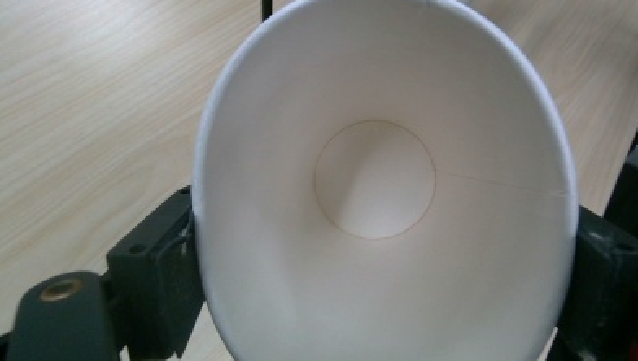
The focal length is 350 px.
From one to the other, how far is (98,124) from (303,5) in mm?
209

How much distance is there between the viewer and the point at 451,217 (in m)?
0.112

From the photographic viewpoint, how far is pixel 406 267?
0.113m

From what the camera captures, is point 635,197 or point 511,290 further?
point 635,197

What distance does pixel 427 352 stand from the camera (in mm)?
85

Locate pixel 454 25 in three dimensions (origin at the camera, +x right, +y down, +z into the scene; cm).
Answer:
(3.0, -3.4, 7.6)

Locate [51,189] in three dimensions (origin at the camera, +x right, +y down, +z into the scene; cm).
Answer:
(-15.7, 0.5, 20.9)

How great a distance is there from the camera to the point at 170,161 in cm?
22.6

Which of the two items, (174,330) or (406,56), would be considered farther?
(406,56)

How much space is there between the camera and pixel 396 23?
0.082 m

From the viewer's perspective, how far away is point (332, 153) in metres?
0.137

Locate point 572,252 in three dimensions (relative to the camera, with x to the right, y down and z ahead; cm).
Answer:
(5.3, 1.5, 7.2)

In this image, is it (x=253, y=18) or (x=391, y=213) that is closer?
(x=391, y=213)

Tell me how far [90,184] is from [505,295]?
224 mm

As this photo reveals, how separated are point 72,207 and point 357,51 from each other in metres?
0.197

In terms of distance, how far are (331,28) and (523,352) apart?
83mm

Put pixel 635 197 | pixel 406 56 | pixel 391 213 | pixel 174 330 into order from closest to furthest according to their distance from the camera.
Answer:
pixel 174 330 → pixel 406 56 → pixel 391 213 → pixel 635 197

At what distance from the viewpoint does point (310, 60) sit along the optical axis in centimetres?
8.9

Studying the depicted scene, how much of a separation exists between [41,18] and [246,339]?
30.6 centimetres

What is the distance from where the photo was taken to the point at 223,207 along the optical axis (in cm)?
8.5

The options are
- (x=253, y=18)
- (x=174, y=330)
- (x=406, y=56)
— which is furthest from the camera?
(x=253, y=18)

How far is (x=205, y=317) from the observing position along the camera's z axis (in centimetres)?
19.1

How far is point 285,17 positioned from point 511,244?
0.246ft
